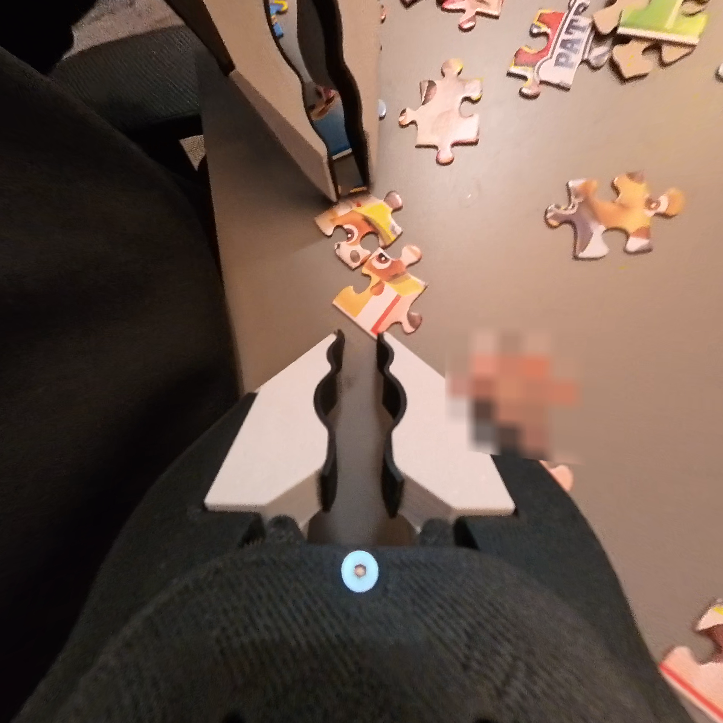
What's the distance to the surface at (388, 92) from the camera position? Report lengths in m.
0.170 m
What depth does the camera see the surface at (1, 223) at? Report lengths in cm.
9.5 cm
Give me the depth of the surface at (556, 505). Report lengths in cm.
6.4 cm
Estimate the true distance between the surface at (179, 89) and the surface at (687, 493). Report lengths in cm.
40.2 cm
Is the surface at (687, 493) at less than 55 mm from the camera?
no
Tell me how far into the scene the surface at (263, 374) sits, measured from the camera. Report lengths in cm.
16.5 cm
